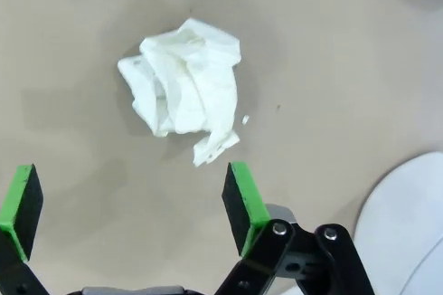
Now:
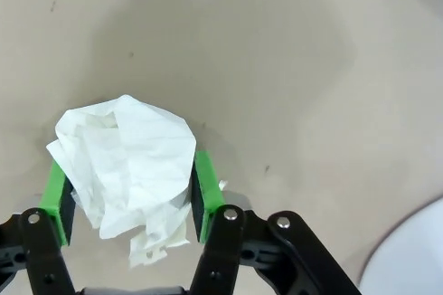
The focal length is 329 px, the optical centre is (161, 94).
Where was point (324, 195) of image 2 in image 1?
[322, 134]
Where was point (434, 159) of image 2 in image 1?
[407, 115]
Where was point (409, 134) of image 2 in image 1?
[383, 88]
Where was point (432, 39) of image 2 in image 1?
[394, 15]
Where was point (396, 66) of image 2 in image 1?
[368, 32]
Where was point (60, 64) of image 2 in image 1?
[140, 13]
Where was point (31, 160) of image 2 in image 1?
[102, 92]
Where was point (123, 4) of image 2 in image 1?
out of view
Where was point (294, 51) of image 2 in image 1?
[297, 15]
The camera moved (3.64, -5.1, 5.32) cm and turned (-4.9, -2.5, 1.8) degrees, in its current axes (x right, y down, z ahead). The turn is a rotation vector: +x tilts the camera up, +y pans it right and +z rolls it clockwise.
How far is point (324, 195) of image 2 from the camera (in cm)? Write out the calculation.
Match in image 1: (322, 134)
Lens distortion: too large to triangulate
Depth: about 16.6 cm
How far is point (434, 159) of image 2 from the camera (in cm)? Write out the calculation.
Match in image 1: (407, 115)
Lens distortion: too large to triangulate
Depth: about 16.1 cm
